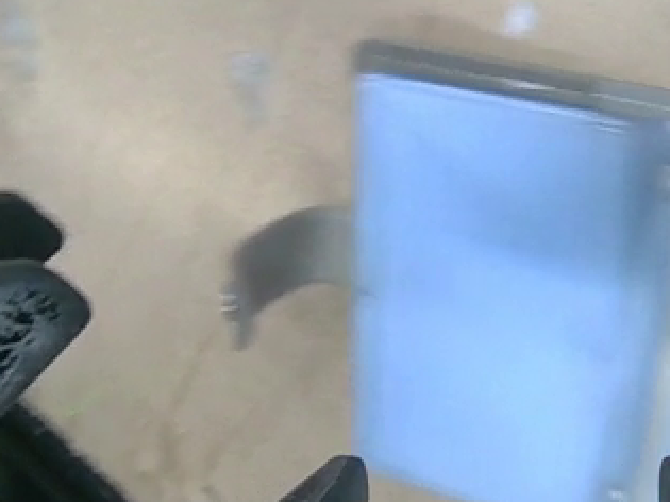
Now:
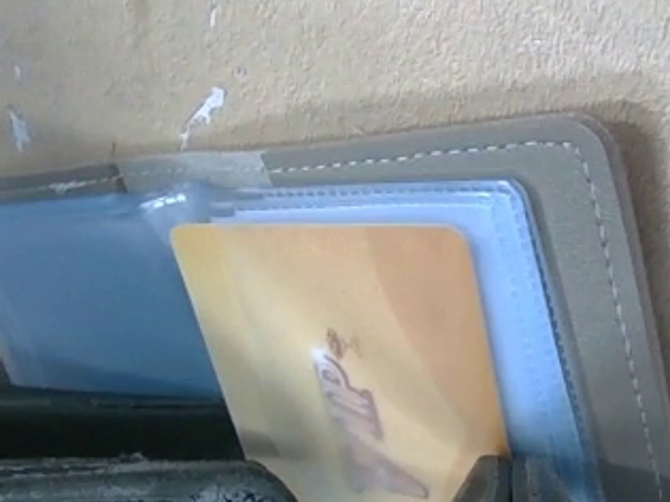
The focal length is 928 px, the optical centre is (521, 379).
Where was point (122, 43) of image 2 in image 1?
out of view
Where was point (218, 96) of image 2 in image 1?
out of view
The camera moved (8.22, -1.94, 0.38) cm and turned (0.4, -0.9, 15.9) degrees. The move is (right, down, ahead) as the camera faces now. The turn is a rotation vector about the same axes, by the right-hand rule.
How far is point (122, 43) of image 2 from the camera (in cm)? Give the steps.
Match in image 1: out of view, so can't triangulate
Estimated depth ≈ 15.7 cm
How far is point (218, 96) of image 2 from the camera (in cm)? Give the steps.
Match in image 1: out of view, so can't triangulate
Estimated depth ≈ 15.2 cm
